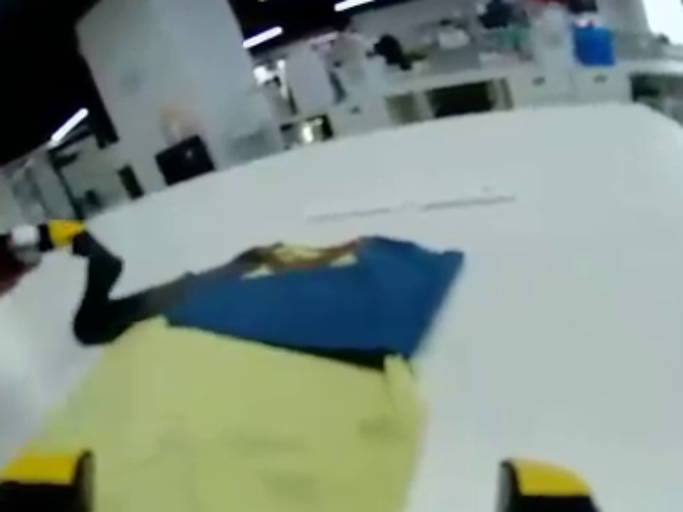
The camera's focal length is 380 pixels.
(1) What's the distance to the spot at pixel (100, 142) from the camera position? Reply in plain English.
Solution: The spot at pixel (100, 142) lies at roughly 297.3 cm from the camera.
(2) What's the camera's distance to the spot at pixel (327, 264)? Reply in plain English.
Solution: The range from the camera to the spot at pixel (327, 264) is 40.6 cm.
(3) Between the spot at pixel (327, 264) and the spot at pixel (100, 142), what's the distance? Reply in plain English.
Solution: Straight-line distance, the spot at pixel (327, 264) to the spot at pixel (100, 142): 357.5 cm.
